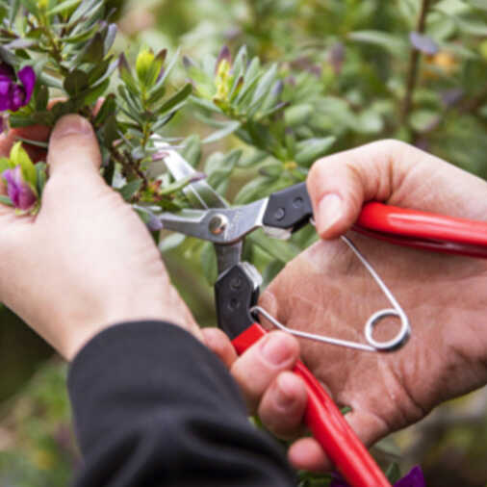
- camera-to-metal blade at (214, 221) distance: 46 cm.
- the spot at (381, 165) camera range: 45 cm.
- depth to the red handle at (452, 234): 41 cm.
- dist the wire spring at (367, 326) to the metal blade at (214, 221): 8 cm.
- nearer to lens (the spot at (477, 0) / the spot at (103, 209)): The spot at (103, 209).
